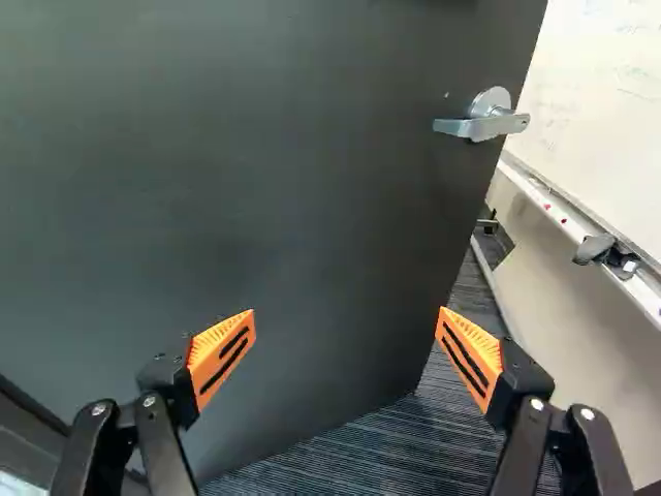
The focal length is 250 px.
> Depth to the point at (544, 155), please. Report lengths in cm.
approximately 102.4 cm
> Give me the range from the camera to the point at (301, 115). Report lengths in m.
approximately 0.326 m
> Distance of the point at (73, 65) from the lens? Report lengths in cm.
approximately 23.2 cm
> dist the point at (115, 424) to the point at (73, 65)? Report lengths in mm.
approximately 341 mm
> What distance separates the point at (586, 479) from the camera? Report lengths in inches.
approximately 3.2 in
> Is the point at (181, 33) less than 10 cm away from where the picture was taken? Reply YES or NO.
NO
